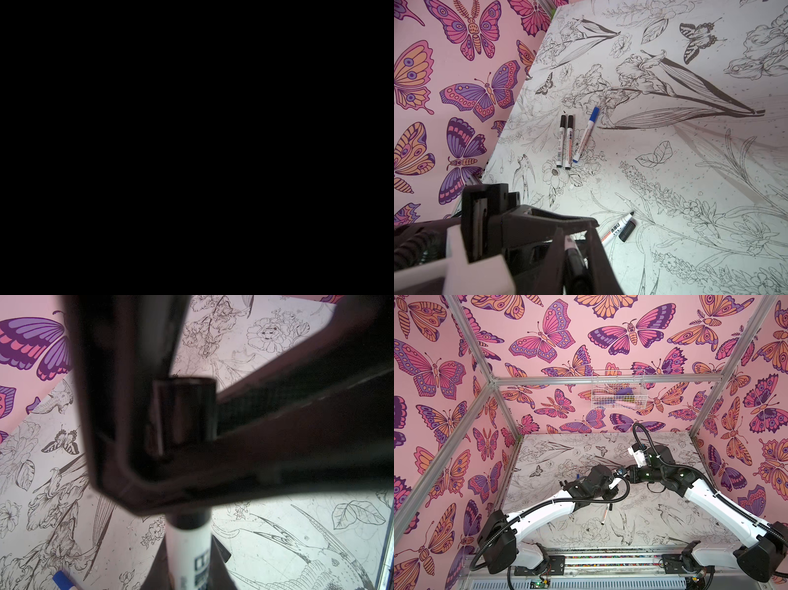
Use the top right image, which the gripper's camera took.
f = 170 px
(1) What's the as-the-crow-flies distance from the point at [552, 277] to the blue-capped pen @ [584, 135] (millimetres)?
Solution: 346
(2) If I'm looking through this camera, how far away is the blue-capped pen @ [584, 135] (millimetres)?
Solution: 401
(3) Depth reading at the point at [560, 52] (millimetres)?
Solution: 550
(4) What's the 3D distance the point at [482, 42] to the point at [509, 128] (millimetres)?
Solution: 288
